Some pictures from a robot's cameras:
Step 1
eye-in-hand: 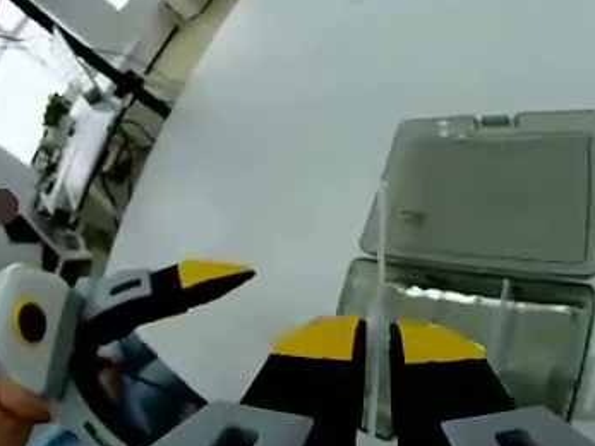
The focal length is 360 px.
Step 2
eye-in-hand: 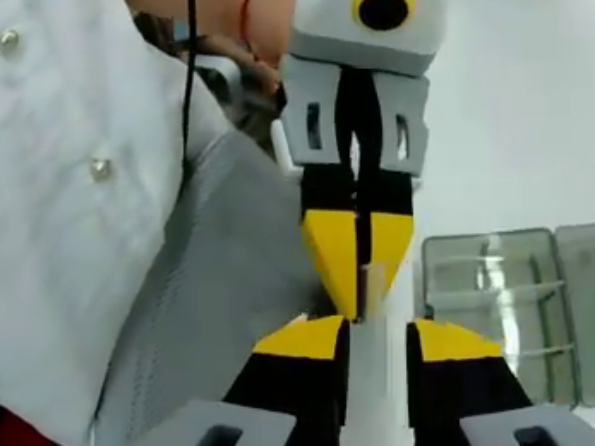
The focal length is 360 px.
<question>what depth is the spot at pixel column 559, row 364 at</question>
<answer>Roughly 22.1 cm from the viewpoint.</answer>
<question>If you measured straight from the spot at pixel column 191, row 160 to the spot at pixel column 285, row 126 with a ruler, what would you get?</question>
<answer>Somewhere around 13.4 cm.</answer>
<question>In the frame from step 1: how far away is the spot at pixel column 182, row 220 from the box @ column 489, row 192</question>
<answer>The distance is about 43.2 cm.</answer>
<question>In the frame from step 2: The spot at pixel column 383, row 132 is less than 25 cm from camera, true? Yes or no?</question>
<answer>Yes</answer>
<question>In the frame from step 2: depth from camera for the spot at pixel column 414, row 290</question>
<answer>The spot at pixel column 414, row 290 sits about 31.7 cm away.</answer>
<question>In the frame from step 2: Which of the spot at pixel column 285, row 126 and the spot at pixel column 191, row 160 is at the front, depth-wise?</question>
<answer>Should be the spot at pixel column 285, row 126.</answer>
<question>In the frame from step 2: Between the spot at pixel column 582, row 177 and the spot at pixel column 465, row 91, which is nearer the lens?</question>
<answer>The spot at pixel column 582, row 177 is the nearer one.</answer>
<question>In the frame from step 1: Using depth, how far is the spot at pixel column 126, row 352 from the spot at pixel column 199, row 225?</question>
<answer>82.2 cm or so.</answer>
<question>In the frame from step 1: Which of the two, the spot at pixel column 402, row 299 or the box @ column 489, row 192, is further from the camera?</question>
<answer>It would be the spot at pixel column 402, row 299.</answer>
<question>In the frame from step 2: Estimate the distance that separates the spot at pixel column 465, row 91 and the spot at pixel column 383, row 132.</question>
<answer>About 32.9 cm.</answer>
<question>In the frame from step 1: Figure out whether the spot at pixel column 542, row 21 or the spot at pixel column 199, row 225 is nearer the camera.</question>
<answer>That would be the spot at pixel column 542, row 21.</answer>
